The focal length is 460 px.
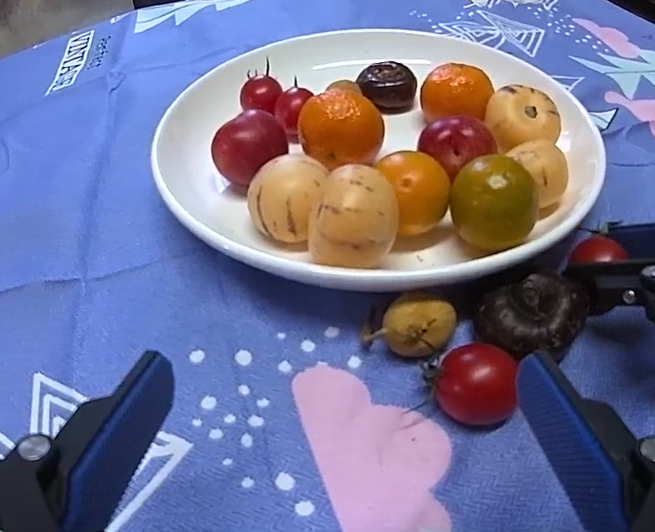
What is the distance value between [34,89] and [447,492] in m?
0.497

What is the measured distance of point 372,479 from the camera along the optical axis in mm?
145

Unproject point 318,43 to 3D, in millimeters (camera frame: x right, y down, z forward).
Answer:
(-8, -171, 321)

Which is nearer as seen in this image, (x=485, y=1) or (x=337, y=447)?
(x=337, y=447)

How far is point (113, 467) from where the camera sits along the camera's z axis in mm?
79

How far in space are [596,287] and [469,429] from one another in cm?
7.6

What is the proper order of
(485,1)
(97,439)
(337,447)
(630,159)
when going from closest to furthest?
(97,439), (337,447), (630,159), (485,1)

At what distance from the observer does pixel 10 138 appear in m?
0.312

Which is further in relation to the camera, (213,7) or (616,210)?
(213,7)

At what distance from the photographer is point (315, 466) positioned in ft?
0.493

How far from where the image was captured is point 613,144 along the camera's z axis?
0.262 m

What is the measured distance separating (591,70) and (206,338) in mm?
394

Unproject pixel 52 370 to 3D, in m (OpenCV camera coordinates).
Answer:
(-0.124, 0.049, 0.175)

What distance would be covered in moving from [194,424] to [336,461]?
56 mm

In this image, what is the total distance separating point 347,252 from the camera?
6.30 inches

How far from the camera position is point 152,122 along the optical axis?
1.001 ft

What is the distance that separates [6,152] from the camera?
296 millimetres

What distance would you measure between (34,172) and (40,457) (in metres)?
0.278

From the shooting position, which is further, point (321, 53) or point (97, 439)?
point (321, 53)

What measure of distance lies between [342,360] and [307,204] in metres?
0.066

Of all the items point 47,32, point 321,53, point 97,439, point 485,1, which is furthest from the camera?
point 47,32

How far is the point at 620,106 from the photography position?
0.297 metres

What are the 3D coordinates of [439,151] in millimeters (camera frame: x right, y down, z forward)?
(53, -54, 205)
